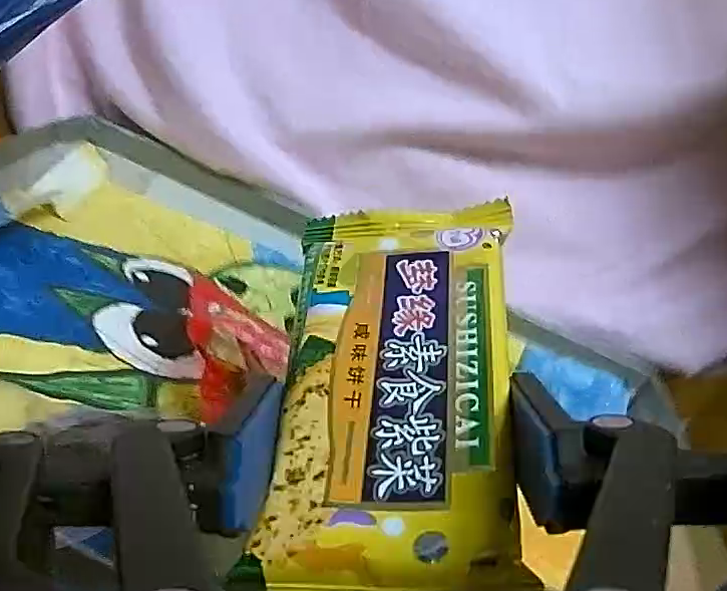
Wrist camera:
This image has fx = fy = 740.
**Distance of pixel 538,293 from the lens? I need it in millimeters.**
Approximately 416 mm

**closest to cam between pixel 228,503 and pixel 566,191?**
Pixel 228,503

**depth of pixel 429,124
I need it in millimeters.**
Approximately 400 mm

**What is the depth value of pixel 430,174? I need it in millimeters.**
Approximately 410 mm

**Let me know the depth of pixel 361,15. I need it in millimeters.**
Approximately 393 mm

